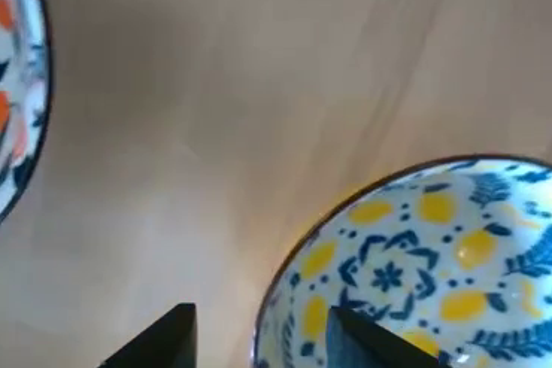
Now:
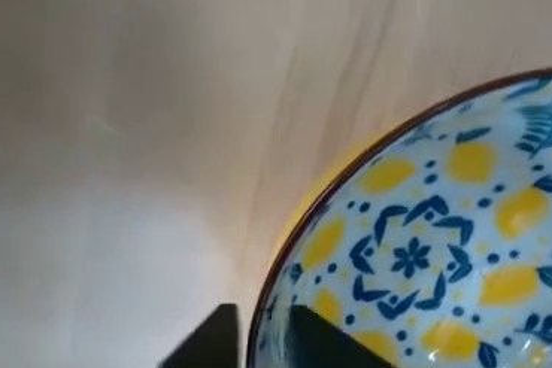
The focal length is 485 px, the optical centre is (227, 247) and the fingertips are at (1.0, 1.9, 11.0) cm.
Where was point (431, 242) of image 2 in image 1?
[404, 266]
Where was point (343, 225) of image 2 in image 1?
[335, 246]
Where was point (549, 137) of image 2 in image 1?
[492, 195]
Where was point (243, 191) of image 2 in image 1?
[279, 209]
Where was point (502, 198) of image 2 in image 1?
[460, 237]
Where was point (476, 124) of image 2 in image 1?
[438, 181]
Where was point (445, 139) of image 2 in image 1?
[416, 189]
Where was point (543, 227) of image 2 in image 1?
[491, 261]
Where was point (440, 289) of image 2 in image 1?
[409, 304]
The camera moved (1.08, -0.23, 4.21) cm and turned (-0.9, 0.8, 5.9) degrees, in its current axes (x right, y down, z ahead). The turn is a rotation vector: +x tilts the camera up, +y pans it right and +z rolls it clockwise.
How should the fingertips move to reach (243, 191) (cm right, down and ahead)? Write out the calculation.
Same point in image 1: (279, 209)
Lens distortion: small
With the camera's turn undone = (279, 209) rotated by (0.9, -0.8, -5.9) degrees = (268, 197)
Disparity in x = 268 - 243 = 25 px
Pixels from centre = 268 - 227 = 41 px
Depth = (focal length × move right - pixels from centre × move ahead) / disparity = (485 × 1.08 - 41 × 4.21) / 25 = (523.8 - 172.61) / 25 = 351.19 / 25 = 14.0 cm
Right of the camera = (x - centre x) × depth / focal length = (243 - 227) × 14.0 / 485 = 0.5 cm
Down from the camera = (y - centre y) × depth / focal length = (191 - 247) × 14.0 / 485 = -1.6 cm
Offset = (right, down, depth) - fingertips = (0.5, -1.6, 14.0) - (1.0, 1.9, 11.0) = (-0.5, -3.5, 3.0) cm
Between the fingers? no
